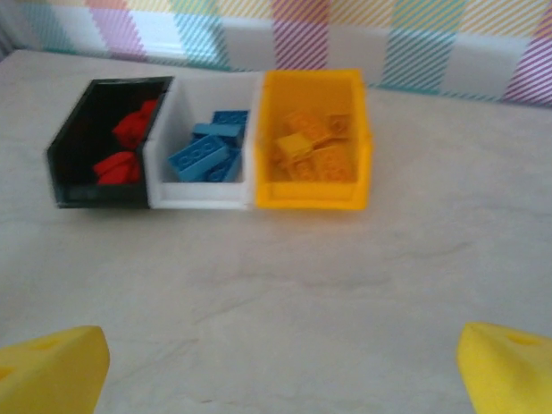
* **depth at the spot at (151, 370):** 12.6 inches
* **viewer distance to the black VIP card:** no black VIP card visible
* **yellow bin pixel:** (311, 196)
